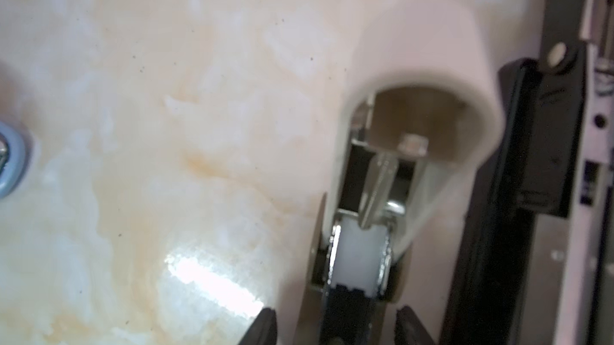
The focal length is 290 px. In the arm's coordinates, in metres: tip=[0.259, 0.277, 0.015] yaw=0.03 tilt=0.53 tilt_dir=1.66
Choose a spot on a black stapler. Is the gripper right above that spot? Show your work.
Black stapler: at (501, 213)
Going straight down, the gripper lands at: (331, 324)
Offset right in the picture ≈ 0.053 m
Offset up in the picture ≈ 0.034 m
Picture right, in the arm's axes = (cos(yaw), sin(yaw)) = (cos(0.03), sin(0.03)) = (1.000, 0.030)
Picture up, in the arm's axes = (-sin(yaw), cos(yaw)) = (-0.030, 1.000)
Move = offset right · picture right + offset up · picture up = 0.053 · (1.000, 0.030) + 0.034 · (-0.030, 1.000) = (0.052, 0.036) m
New position = tip + move = (0.259, 0.277) + (0.052, 0.036) = (0.311, 0.313) m
Length of the move = √(0.052² + 0.036²) = 0.063 m
Lined up (within 0.02 m)? 0.063 ≥ 0.02, so no
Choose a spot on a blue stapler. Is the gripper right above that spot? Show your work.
Blue stapler: at (13, 172)
Going straight down, the gripper lands at: (331, 324)
Offset right in the picture ≈ -0.112 m
Offset up in the picture ≈ 0.047 m
Picture right, in the arm's axes = (cos(yaw), sin(yaw)) = (cos(0.03), sin(0.03)) = (1.000, 0.030)
Picture up, in the arm's axes = (-sin(yaw), cos(yaw)) = (-0.030, 1.000)
Move = offset right · picture right + offset up · picture up = -0.112 · (1.000, 0.030) + 0.047 · (-0.030, 1.000) = (-0.113, 0.044) m
New position = tip + move = (0.259, 0.277) + (-0.113, 0.044) = (0.146, 0.321) m
Length of the move = √((-0.113)² + 0.044²) = 0.121 m
Lined up (within 0.02 m)? 0.121 ≥ 0.02, so no
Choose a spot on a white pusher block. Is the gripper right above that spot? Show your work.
White pusher block: at (355, 253)
Going straight down, the gripper lands at: (331, 324)
Offset right in the picture ≈ 0.008 m
Offset up in the picture ≈ 0.026 m
Picture right, in the arm's axes = (cos(yaw), sin(yaw)) = (cos(0.03), sin(0.03)) = (1.000, 0.030)
Picture up, in the arm's axes = (-sin(yaw), cos(yaw)) = (-0.030, 1.000)
Move = offset right · picture right + offset up · picture up = 0.008 · (1.000, 0.030) + 0.026 · (-0.030, 1.000) = (0.007, 0.026) m
New position = tip + move = (0.259, 0.277) + (0.007, 0.026) = (0.266, 0.303) m
Length of the move = √(0.007² + 0.026²) = 0.027 m
Lined up (within 0.02 m)? 0.027 ≥ 0.02, so no
